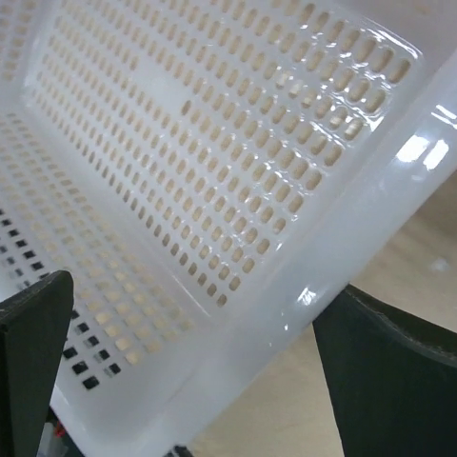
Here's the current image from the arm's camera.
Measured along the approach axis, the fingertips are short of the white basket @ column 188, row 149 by 13 cm.
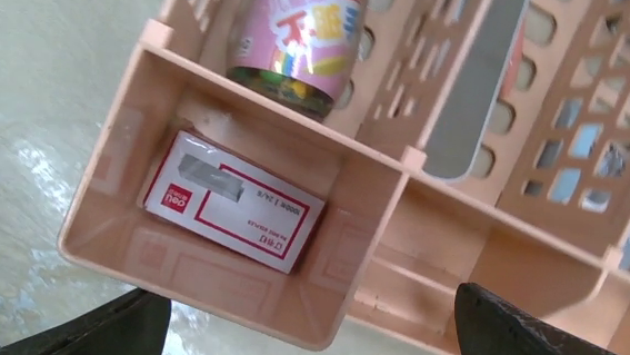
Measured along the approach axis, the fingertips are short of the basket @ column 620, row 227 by 3 cm.
